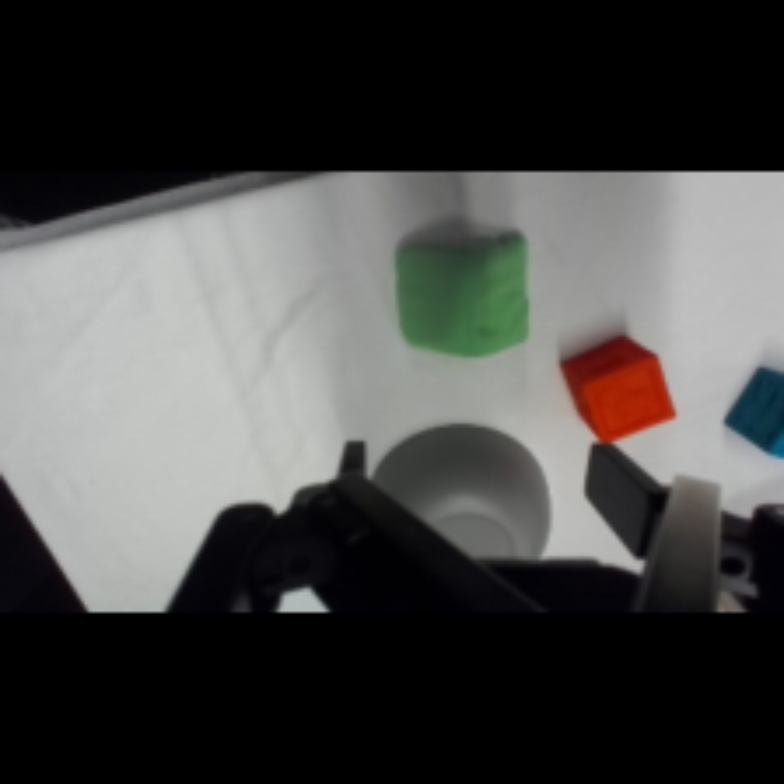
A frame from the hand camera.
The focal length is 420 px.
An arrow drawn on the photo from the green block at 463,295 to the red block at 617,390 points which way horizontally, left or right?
right
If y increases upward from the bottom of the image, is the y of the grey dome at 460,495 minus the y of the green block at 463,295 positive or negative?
negative
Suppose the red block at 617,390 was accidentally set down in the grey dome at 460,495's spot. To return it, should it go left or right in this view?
right
